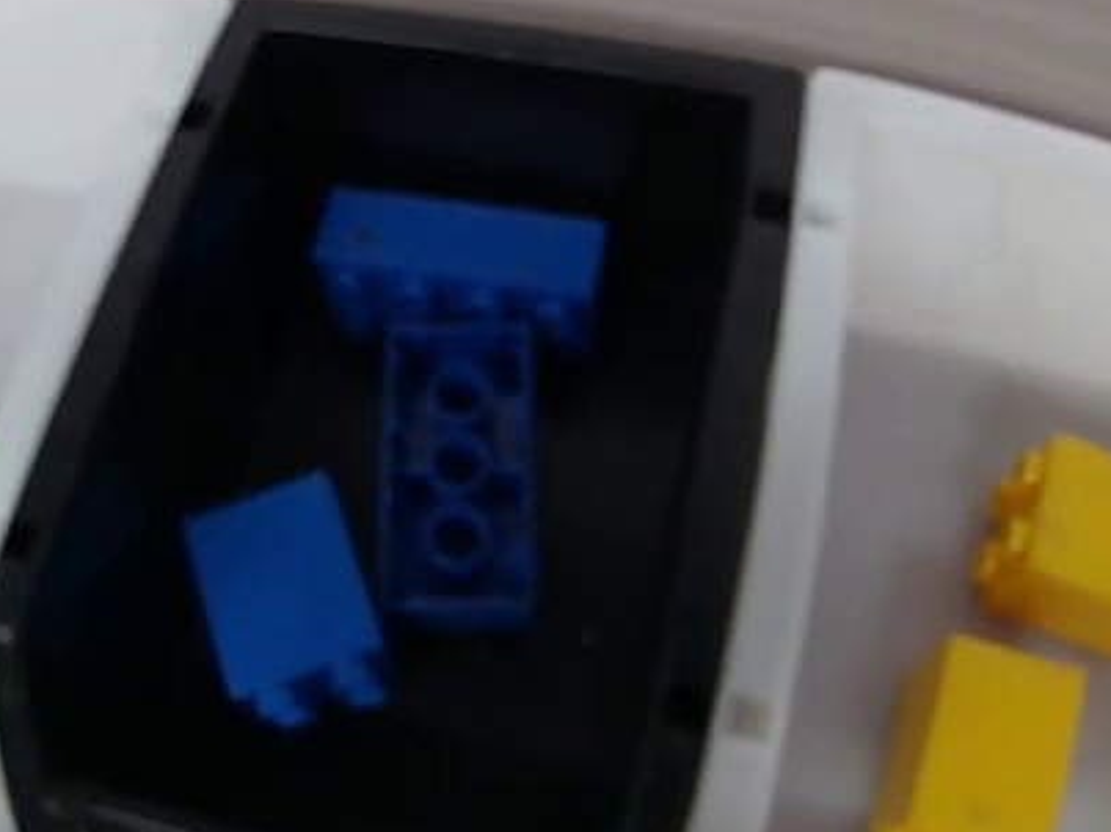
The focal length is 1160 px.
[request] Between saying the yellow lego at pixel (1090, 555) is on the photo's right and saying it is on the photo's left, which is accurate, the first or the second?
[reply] the first
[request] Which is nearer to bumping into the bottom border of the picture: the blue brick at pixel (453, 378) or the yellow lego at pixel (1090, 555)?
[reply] the yellow lego
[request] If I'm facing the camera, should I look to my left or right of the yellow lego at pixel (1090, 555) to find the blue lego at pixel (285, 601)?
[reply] right
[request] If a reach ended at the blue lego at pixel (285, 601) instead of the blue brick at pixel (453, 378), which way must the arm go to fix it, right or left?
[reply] right
